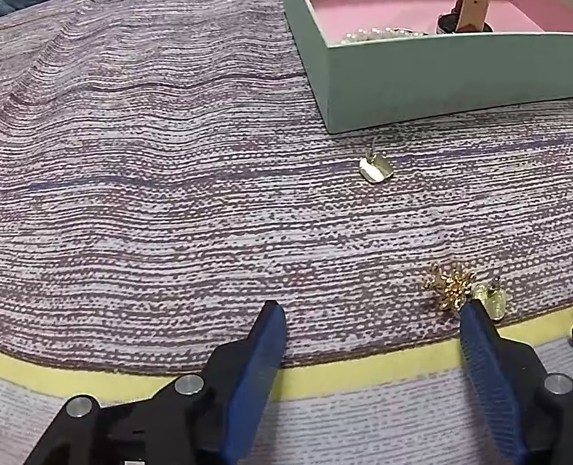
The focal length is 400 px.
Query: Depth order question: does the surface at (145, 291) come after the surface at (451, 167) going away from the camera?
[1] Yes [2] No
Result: 2
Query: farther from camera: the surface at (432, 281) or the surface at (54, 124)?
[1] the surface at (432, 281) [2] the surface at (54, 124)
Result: 2
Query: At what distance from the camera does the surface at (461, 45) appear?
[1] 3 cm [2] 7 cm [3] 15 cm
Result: 3
